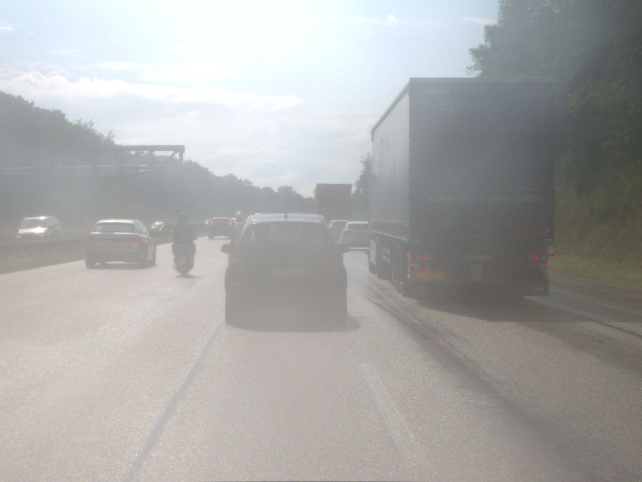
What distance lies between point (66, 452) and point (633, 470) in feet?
11.9

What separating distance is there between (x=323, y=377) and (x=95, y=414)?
10.7 feet

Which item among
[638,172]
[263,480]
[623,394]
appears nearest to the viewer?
[263,480]

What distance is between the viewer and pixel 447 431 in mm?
10000

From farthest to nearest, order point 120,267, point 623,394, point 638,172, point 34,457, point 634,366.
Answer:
point 638,172, point 120,267, point 634,366, point 623,394, point 34,457

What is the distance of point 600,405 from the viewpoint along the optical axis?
11.4 metres

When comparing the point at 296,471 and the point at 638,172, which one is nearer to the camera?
the point at 296,471

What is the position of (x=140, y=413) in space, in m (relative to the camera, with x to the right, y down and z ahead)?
(-1.40, 1.33, 10.67)

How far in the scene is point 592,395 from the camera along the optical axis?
12.1 m

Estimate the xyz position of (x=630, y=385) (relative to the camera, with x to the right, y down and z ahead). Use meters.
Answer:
(2.87, 1.33, 12.78)

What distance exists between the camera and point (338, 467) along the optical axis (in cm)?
861

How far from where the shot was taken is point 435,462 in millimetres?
8762

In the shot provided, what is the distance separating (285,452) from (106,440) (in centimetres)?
130

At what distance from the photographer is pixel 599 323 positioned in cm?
2034

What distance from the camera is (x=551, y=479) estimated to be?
805 cm

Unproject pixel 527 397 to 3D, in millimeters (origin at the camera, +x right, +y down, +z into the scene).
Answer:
(1788, 1349, 11955)

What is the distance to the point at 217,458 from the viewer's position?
8.77 meters

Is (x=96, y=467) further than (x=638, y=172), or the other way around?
(x=638, y=172)

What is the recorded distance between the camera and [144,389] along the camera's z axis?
12332mm

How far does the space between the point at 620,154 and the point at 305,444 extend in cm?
5759

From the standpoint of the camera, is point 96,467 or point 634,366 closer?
point 96,467

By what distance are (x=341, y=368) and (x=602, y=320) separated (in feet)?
26.6

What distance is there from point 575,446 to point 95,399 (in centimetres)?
411
